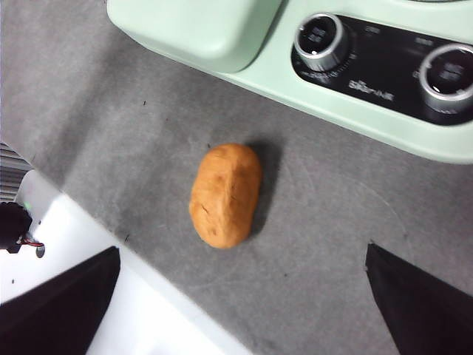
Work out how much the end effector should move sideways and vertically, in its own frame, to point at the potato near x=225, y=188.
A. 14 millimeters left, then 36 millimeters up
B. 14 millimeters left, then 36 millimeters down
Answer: B
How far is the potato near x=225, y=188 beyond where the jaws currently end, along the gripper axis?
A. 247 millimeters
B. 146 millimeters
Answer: B
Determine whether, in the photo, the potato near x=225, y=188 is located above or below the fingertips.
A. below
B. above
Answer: B
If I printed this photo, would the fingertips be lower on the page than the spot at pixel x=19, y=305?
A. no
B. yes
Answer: A
